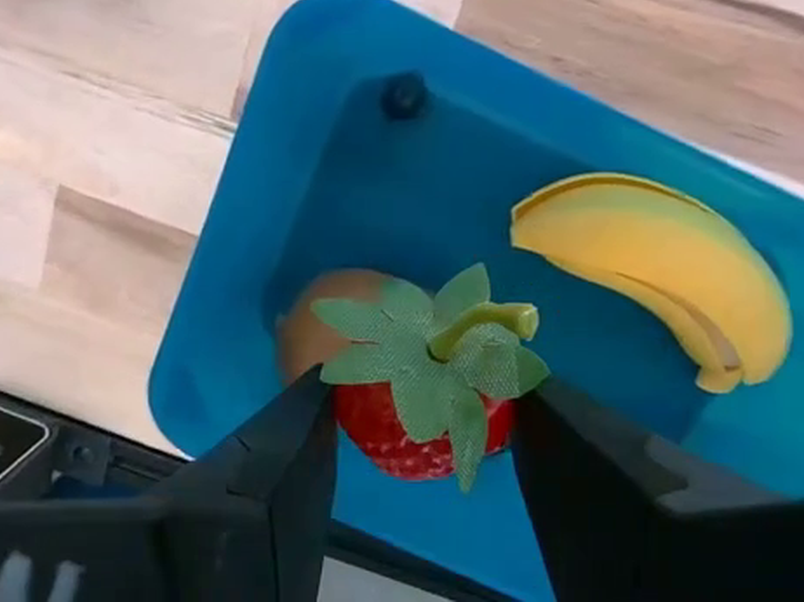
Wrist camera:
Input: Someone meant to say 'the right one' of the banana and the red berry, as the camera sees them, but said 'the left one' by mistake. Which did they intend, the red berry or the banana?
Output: the banana
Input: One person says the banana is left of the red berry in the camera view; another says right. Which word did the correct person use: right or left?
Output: right
